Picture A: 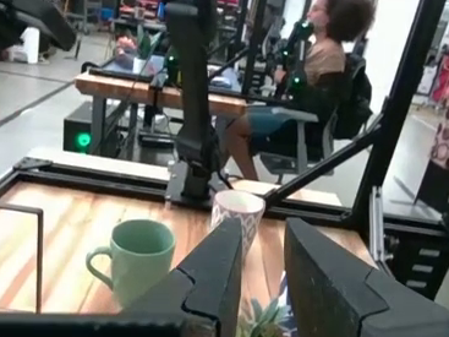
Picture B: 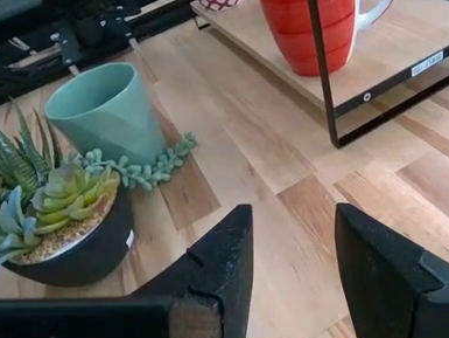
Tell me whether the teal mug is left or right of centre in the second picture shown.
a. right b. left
b. left
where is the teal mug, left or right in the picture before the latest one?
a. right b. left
b. left
